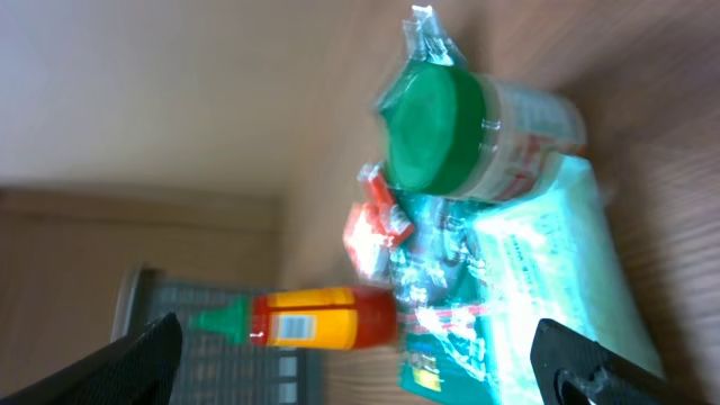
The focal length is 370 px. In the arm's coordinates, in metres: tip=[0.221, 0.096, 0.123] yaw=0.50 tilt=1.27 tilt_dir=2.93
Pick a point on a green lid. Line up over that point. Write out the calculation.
Green lid: pixel (433, 122)
Spot straight below the gripper: (672, 323)
Gap right in the image ≈ -0.041 m
Gap up in the image ≈ 0.091 m
Image right, in the arm's axes = (cos(yaw), sin(yaw)) = (cos(0.50), sin(0.50)) = (0.878, 0.479)
Image up, in the arm's axes = (-sin(yaw), cos(yaw)) = (-0.479, 0.878)
Move = gap right · image right + gap up · image up = -0.041 · (0.878, 0.479) + 0.091 · (-0.479, 0.878) = (-0.080, 0.060) m
Goal = tip + move = (0.221, 0.096) + (-0.080, 0.060) = (0.141, 0.156) m
Distance to move = √((-0.080)² + 0.060²) = 0.100 m
Lined up to begin with (within 0.02 m)? 0.100 ≥ 0.02, so no
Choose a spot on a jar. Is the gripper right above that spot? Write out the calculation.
Jar: pixel (478, 127)
Spot straight below the gripper: (672, 323)
Gap right in the image ≈ -0.025 m
Gap up in the image ≈ 0.083 m
Image right, in the arm's axes = (cos(yaw), sin(yaw)) = (cos(0.50), sin(0.50)) = (0.878, 0.479)
Image up, in the arm's axes = (-sin(yaw), cos(yaw)) = (-0.479, 0.878)
Move = gap right · image right + gap up · image up = -0.025 · (0.878, 0.479) + 0.083 · (-0.479, 0.878) = (-0.062, 0.061) m
Goal = tip + move = (0.221, 0.096) + (-0.062, 0.061) = (0.159, 0.157) m
Distance to move = √((-0.062)² + 0.061²) = 0.087 m
Lined up (within 0.02 m)? 0.087 ≥ 0.02, so no
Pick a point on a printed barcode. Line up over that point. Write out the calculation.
Printed barcode: pixel (296, 327)
Spot straight below the gripper: (672, 323)
Gap right in the image ≈ -0.236 m
Gap up in the image ≈ -0.017 m
Image right, in the arm's axes = (cos(yaw), sin(yaw)) = (cos(0.50), sin(0.50)) = (0.878, 0.479)
Image up, in the arm's axes = (-sin(yaw), cos(yaw)) = (-0.479, 0.878)
Move = gap right · image right + gap up · image up = -0.236 · (0.878, 0.479) + (-0.017) · (-0.479, 0.878) = (-0.199, -0.128) m
Goal = tip + move = (0.221, 0.096) + (-0.199, -0.128) = (0.022, -0.032) m
Distance to move = √((-0.199)² + (-0.128)²) = 0.237 m
Lined up to begin with (within 0.02 m)? 0.237 ≥ 0.02, so no
